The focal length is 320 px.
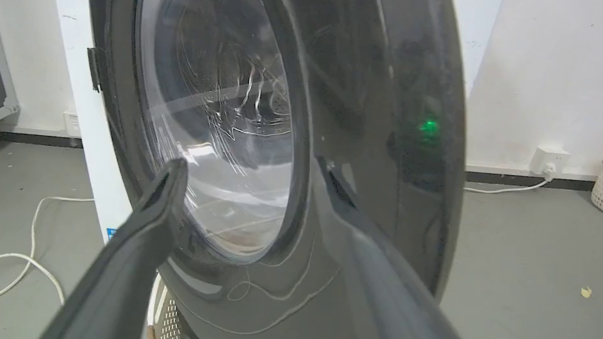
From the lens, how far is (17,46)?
88.2 centimetres

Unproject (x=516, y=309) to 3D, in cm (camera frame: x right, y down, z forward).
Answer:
(46.8, 30.5, 75.6)

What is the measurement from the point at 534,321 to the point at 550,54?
75.4 cm

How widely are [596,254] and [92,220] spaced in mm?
1375

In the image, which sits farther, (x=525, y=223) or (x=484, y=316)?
(x=525, y=223)

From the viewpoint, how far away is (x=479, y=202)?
3.622 feet

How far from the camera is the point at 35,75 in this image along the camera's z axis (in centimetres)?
94.0

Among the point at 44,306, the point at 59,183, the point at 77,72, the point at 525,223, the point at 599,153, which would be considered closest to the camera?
the point at 77,72

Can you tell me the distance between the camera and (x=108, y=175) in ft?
1.686

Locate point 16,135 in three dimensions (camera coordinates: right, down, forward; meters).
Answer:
(-1.090, -0.125, 1.045)

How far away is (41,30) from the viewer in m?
0.866

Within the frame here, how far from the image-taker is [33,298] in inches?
22.60

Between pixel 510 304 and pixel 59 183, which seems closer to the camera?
pixel 510 304

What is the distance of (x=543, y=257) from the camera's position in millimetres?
914

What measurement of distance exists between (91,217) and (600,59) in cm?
155.2

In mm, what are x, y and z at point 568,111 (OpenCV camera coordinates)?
(858, -187, 1089)

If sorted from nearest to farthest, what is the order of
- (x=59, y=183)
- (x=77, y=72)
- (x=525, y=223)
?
(x=77, y=72), (x=59, y=183), (x=525, y=223)

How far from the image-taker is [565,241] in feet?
3.203

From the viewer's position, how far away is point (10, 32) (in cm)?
85.7

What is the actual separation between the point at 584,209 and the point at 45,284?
5.118ft

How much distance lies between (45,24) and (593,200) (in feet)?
6.294

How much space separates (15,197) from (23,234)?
193 millimetres

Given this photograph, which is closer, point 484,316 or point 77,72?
point 77,72
